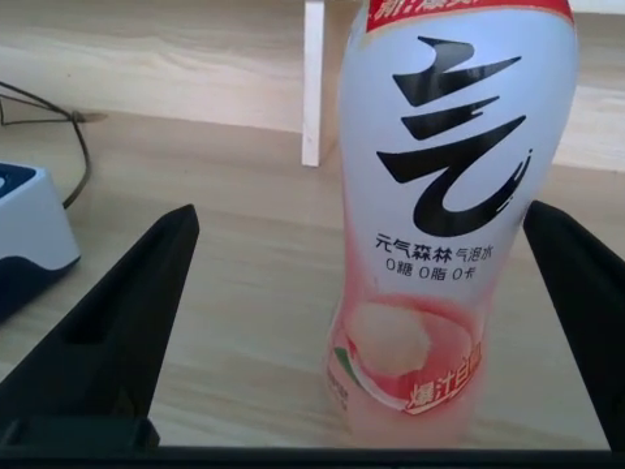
The distance from the camera to point x=38, y=64 comes out to 0.602 meters.
Point x=248, y=352 appears at a camera distance of 0.229 meters.
From where the picture was taken, point x=231, y=146 is about 0.490 meters away.
The 3D distance between point x=279, y=375 and point x=38, y=64 comes to 0.607 meters.
